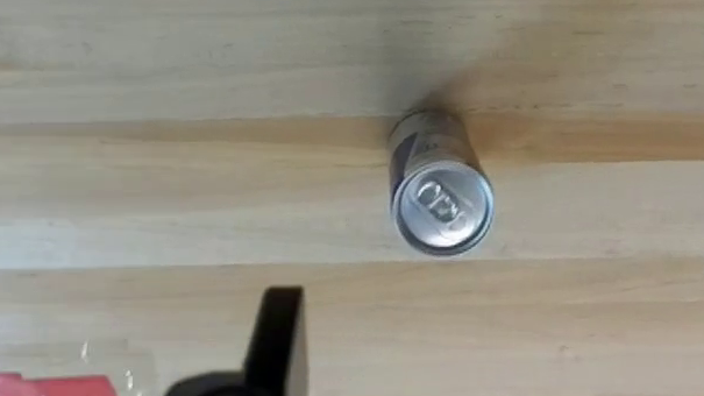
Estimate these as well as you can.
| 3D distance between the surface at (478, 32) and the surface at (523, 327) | 20.8 centimetres |
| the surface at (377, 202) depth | 56.9 centimetres |
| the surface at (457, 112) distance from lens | 54.8 centimetres |
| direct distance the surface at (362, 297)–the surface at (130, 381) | 18.1 centimetres |
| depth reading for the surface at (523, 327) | 59.3 centimetres |
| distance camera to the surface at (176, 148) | 56.3 centimetres |
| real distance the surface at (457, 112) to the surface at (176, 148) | 18.5 centimetres |
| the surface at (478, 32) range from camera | 53.3 centimetres |
